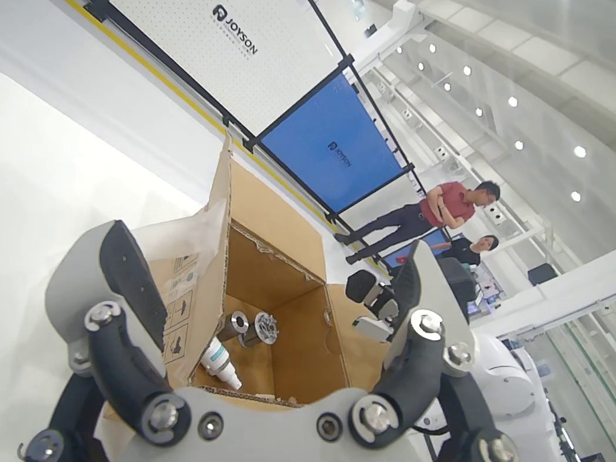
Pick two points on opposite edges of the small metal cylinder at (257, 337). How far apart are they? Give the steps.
Physical span ~ 7.1 cm
Opposite edges: (249, 348), (274, 318)
Span in pixels = sqrt((274 - 249)**2 + (348 - 318)**2) = 39 px
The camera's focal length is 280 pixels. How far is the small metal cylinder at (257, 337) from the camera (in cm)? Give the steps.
Distance from the camera = focal length * physical span / span in pixels = 280 * 7.1 / 39 = 51.0 cm
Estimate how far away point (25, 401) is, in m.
0.263
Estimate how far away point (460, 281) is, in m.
0.328
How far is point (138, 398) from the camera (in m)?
0.064
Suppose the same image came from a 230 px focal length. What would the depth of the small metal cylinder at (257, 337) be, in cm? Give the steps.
Distance from the camera = focal length * physical span / span in pixels = 230 * 7.1 / 39 = 41.9 cm
